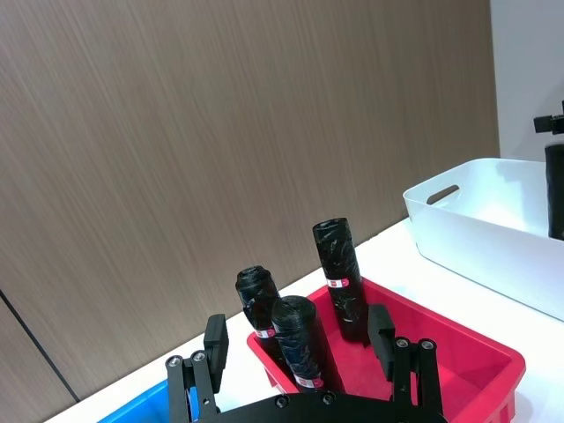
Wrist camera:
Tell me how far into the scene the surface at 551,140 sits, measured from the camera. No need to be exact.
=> 75 centimeters
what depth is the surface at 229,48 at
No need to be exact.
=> 52 centimeters
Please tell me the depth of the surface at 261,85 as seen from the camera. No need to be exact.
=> 55 centimeters
